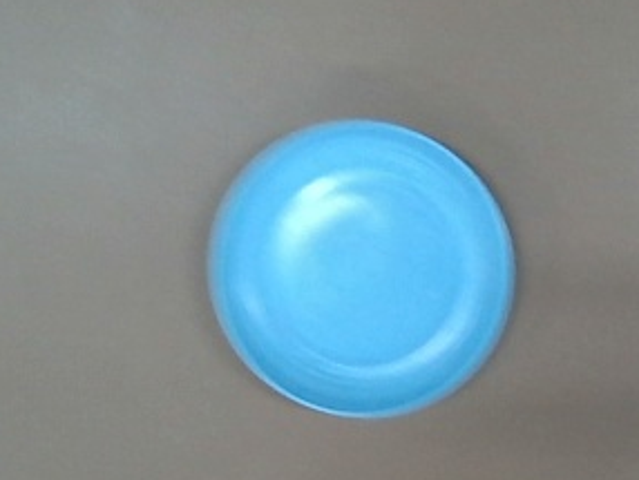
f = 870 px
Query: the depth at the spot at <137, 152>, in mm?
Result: About 620 millimetres.
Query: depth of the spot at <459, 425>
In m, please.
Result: About 0.61 metres.
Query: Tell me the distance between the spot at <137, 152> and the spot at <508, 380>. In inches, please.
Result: About 12 inches.
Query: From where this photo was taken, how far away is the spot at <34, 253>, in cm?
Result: About 63 centimetres.
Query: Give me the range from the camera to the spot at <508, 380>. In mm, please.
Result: About 610 millimetres.
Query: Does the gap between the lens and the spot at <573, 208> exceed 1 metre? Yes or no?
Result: No.
